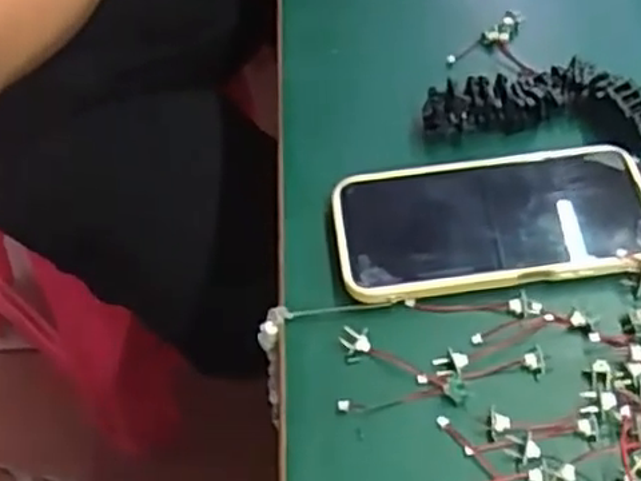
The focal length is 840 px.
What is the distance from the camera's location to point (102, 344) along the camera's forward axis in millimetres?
1230

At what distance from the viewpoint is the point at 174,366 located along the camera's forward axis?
1.219m

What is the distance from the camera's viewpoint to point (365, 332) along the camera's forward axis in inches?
16.72

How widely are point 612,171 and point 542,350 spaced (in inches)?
4.60

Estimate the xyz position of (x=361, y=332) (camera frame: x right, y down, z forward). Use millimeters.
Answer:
(21, 47, 425)

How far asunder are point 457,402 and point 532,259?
0.283 ft

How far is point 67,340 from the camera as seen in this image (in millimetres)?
1225

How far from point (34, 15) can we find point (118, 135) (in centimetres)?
10.4

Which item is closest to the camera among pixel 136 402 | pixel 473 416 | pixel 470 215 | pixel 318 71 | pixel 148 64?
pixel 473 416

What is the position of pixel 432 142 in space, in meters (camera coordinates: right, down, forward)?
(0.069, -0.060, 0.513)

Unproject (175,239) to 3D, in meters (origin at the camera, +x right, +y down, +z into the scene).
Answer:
(-0.111, 0.000, 0.651)

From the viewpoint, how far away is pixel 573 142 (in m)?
0.481

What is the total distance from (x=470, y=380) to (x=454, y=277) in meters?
0.055

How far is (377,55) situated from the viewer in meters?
0.573

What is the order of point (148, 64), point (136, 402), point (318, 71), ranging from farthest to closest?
point (136, 402)
point (148, 64)
point (318, 71)

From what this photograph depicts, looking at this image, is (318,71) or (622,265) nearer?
(622,265)

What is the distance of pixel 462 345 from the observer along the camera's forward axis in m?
0.419

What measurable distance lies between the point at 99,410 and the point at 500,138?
0.926 meters

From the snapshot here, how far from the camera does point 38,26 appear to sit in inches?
24.46

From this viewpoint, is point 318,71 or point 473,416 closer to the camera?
point 473,416

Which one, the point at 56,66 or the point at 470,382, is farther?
the point at 56,66

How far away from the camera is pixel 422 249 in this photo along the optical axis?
0.440m

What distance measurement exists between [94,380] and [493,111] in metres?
0.914
